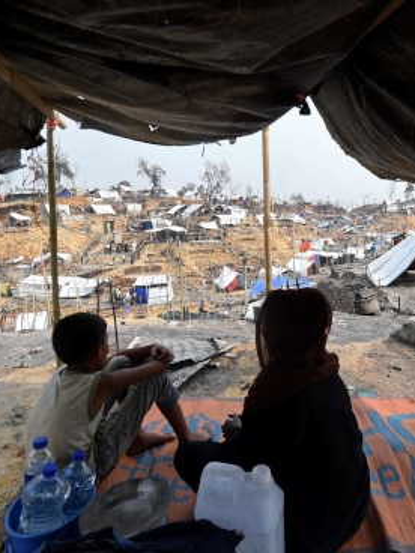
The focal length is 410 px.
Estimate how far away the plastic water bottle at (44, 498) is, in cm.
150.8
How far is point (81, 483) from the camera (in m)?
1.742
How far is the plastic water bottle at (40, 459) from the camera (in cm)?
165.5
